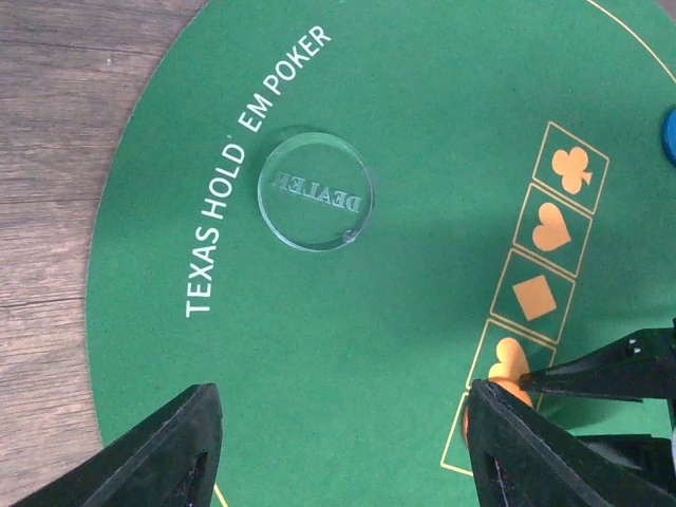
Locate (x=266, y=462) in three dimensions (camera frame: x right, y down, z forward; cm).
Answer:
(-3.7, 10.1, 20.2)

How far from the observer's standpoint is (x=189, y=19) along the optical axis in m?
0.204

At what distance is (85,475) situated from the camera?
0.187 feet

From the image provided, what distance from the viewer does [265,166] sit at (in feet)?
0.677

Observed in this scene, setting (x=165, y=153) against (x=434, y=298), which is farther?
(x=434, y=298)

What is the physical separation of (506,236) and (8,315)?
0.258 metres

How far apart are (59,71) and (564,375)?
29.4 centimetres

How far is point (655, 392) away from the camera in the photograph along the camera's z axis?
18.7cm

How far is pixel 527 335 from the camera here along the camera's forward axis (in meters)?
0.254

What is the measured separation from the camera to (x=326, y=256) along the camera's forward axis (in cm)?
21.7

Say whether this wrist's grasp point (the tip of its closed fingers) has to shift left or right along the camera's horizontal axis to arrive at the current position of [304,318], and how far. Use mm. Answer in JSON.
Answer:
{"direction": "left", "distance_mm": 20}

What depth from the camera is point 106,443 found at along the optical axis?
18.2 cm

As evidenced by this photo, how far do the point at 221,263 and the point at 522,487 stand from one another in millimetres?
160

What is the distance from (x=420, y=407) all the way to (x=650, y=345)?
0.388ft

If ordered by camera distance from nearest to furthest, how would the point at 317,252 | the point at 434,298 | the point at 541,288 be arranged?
the point at 317,252
the point at 434,298
the point at 541,288

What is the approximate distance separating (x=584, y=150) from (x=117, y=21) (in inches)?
11.21

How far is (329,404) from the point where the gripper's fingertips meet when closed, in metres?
0.126

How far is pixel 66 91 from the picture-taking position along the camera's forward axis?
0.185 metres

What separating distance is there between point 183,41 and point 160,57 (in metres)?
0.014

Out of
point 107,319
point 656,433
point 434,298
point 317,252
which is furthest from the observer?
point 656,433

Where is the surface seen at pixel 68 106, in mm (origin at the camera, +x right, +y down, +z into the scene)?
(-124, -68, 185)

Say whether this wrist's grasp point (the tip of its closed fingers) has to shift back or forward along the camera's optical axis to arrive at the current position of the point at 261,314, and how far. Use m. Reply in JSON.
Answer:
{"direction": "forward", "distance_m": 0.110}

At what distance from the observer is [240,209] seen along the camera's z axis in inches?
8.04

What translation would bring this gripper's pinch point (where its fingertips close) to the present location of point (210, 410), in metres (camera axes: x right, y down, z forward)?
(-0.031, 0.001, 0.000)

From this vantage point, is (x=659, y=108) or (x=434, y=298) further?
(x=659, y=108)

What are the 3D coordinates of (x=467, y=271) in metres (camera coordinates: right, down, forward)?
(0.073, 0.009, 0.243)

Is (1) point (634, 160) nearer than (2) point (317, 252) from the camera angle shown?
No
